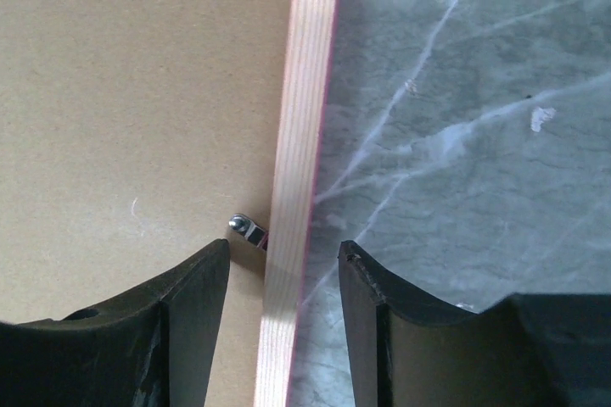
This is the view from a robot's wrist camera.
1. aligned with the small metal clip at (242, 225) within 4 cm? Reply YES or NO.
YES
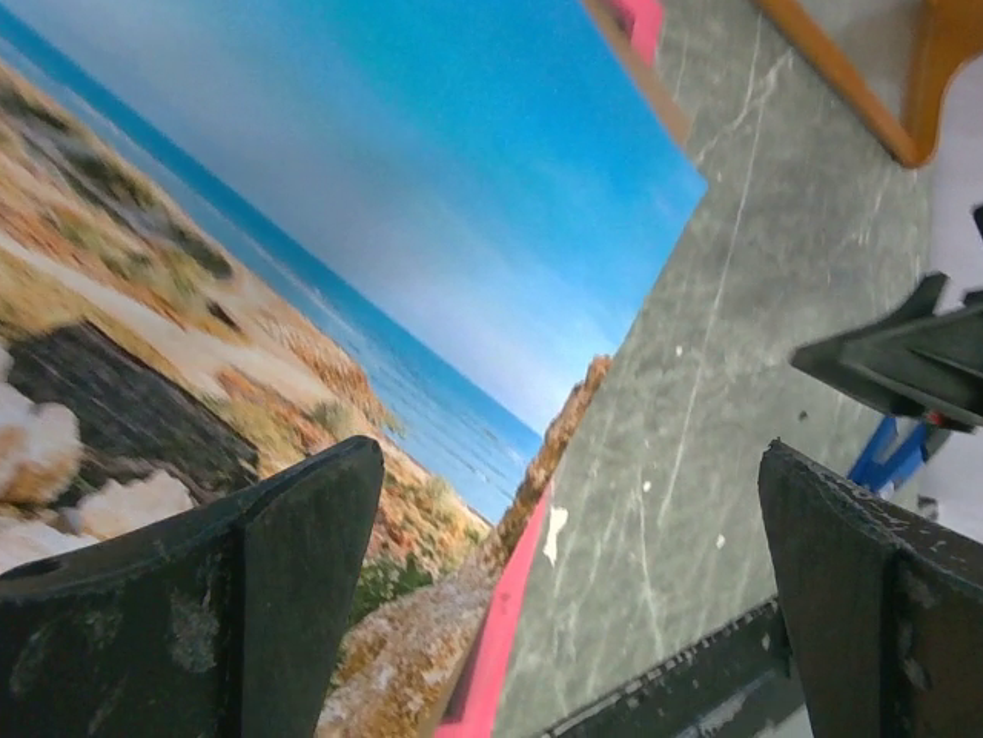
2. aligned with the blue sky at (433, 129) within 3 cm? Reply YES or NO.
NO
